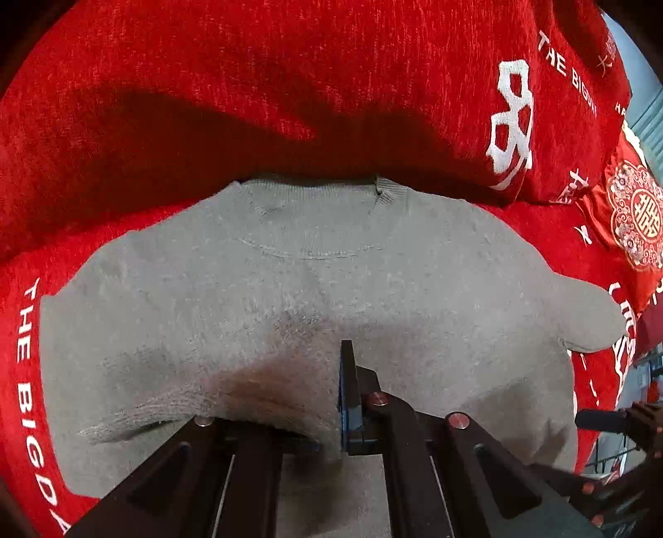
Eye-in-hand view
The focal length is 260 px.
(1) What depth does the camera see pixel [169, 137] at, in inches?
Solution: About 5.7 inches
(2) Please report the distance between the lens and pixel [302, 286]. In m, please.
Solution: About 0.189 metres
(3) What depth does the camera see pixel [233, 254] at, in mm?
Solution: About 187 millimetres
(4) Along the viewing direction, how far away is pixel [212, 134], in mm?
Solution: About 159 millimetres
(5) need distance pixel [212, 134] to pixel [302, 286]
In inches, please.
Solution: About 5.6 inches
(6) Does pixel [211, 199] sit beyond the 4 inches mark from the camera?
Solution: Yes
